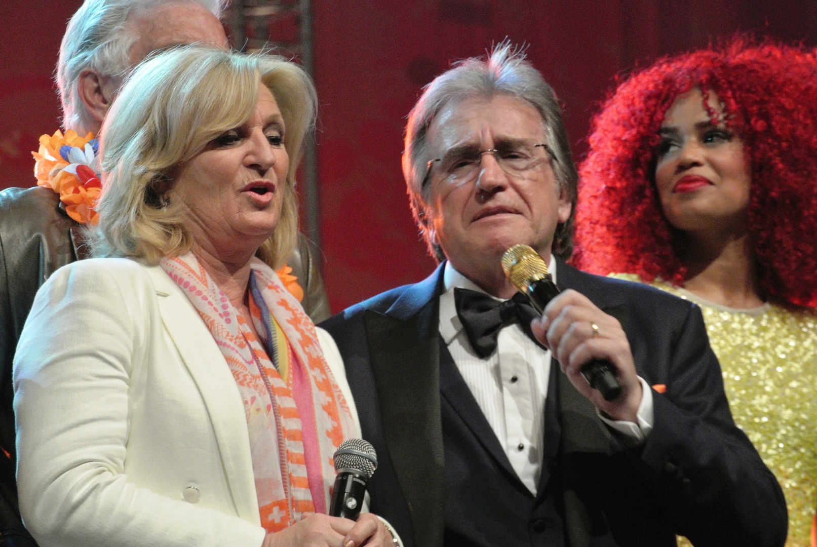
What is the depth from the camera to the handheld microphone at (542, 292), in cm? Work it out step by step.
Edge pixels: (508, 248), (621, 393)
True size across the view ≈ 21.5 cm
Apparent size = sqrt((621 - 508)^2 + (393 - 248)^2) = 184 px
Focal length ≈ 6150 px
Depth = focal length * true size / apparent size = 6150 * 21.5 / 184 = 718.6 cm
